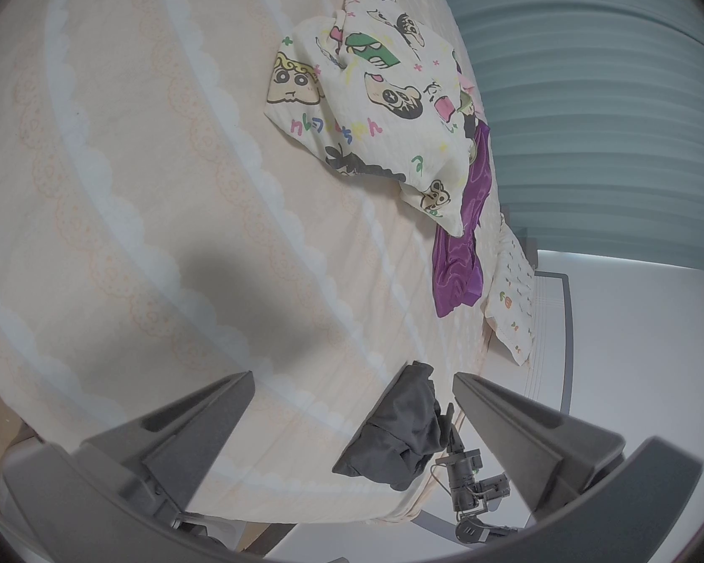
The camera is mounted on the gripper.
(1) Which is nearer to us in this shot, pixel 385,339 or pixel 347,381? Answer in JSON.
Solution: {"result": "pixel 347,381"}
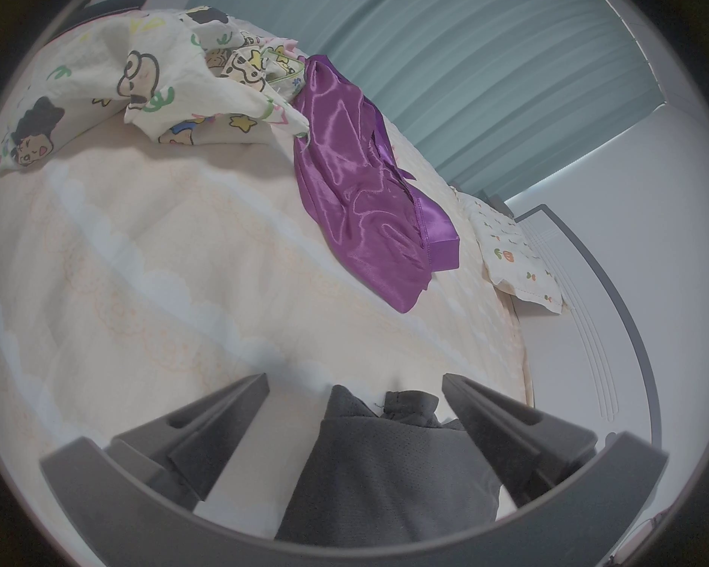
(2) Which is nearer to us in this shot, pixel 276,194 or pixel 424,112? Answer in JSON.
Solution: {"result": "pixel 276,194"}
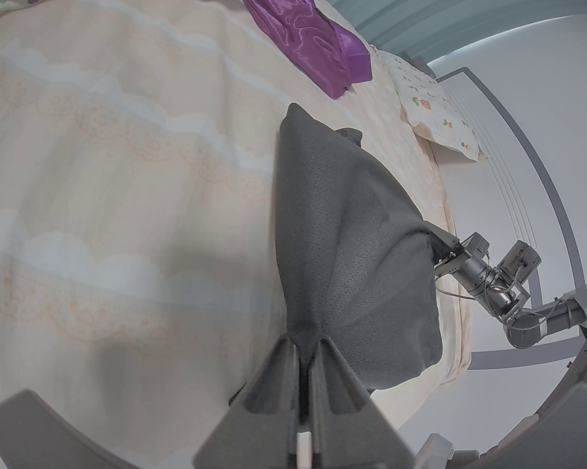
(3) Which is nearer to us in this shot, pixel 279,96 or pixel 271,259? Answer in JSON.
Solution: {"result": "pixel 271,259"}
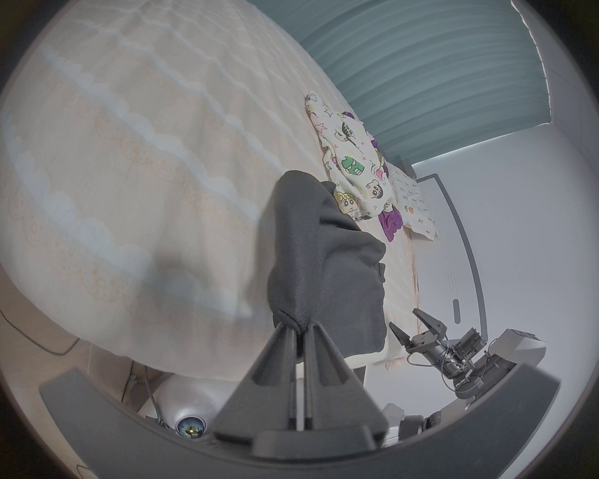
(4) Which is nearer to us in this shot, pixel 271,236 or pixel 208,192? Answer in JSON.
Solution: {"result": "pixel 208,192"}
